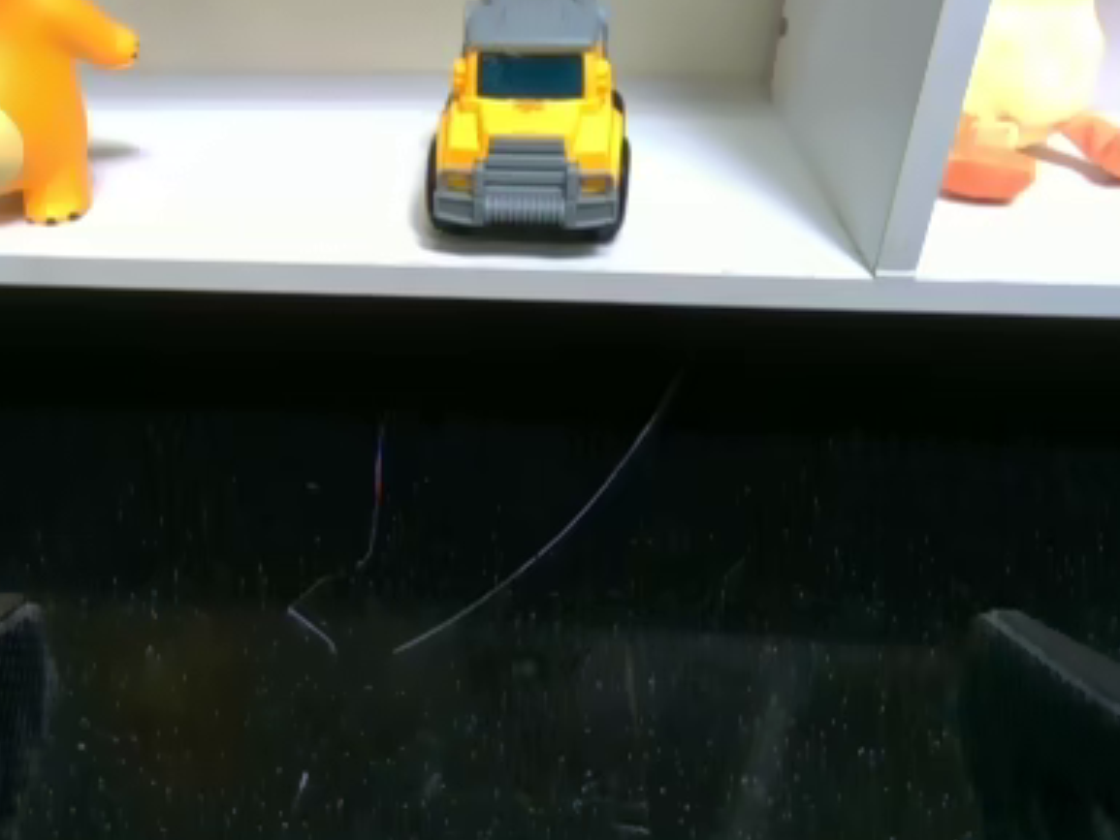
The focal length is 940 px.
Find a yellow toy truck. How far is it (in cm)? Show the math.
Pixel: (528, 158)
Edges: (448, 98), (623, 108)
Span in the image = sqrt((623 - 448)^2 + (108 - 98)^2) = 175 px
Physical span: about 5.4 cm
Distance from the camera = focal length * physical span / span in the image = 940 * 5.4 / 175 = 29.0 cm
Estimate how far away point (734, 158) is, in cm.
36.6
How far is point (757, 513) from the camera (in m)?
0.338
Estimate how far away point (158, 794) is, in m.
0.247
